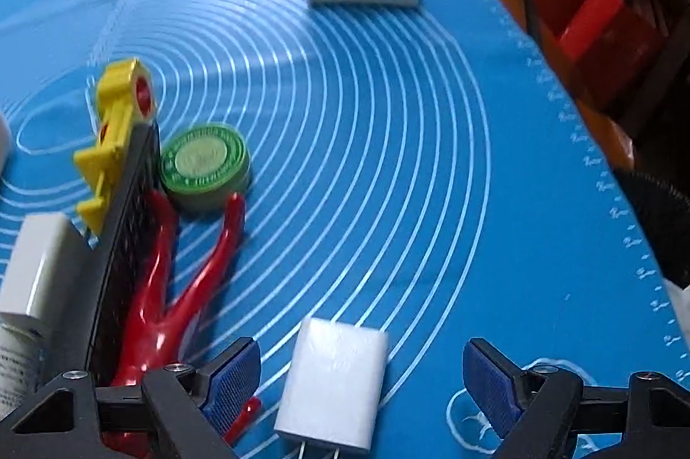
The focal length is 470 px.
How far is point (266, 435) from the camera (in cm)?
17.1
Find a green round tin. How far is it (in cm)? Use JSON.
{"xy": [206, 167], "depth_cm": 22.0}
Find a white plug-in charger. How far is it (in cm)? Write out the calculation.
Pixel: (334, 383)
Edge pixels: (283, 386), (379, 406)
Size in pixels = √((379 - 283)² + (406 - 386)²) = 98 px
Physical size ≈ 3.5 cm
Depth = focal length · physical size / size in pixels = 470 · 3.5 / 98 = 16.8 cm
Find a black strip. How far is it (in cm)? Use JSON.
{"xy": [121, 239], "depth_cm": 17.4}
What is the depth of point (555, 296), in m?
0.210
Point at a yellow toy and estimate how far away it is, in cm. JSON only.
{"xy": [118, 139], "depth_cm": 21.4}
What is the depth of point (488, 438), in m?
0.174
